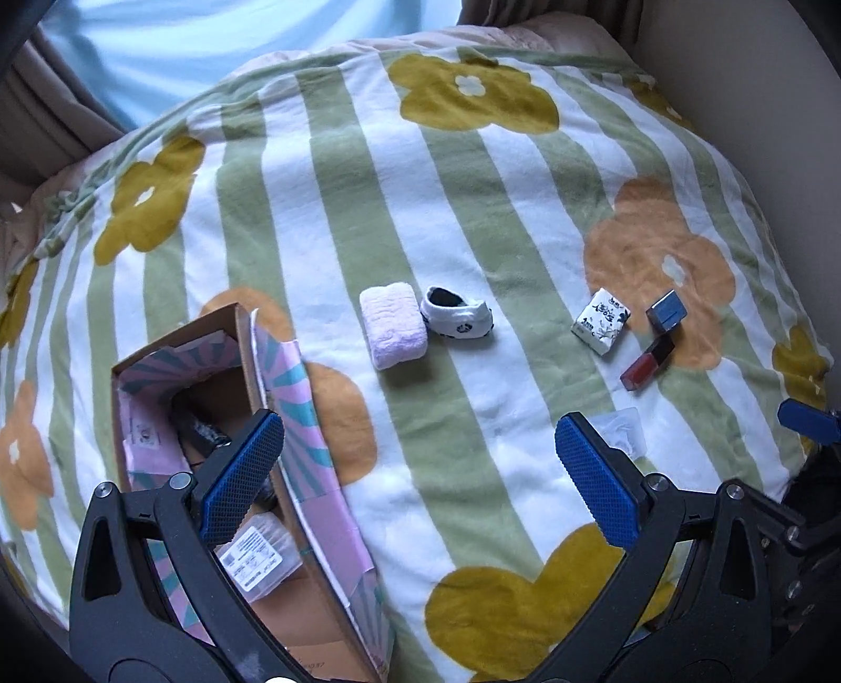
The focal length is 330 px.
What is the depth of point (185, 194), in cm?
33.7
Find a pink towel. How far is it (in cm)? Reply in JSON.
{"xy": [393, 324], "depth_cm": 27.6}
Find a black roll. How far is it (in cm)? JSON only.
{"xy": [201, 427], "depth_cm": 24.6}
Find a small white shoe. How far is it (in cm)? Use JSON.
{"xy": [458, 319], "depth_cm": 28.4}
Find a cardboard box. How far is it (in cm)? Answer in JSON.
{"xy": [247, 368], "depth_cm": 19.9}
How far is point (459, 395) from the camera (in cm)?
29.1
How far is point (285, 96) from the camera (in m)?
0.403
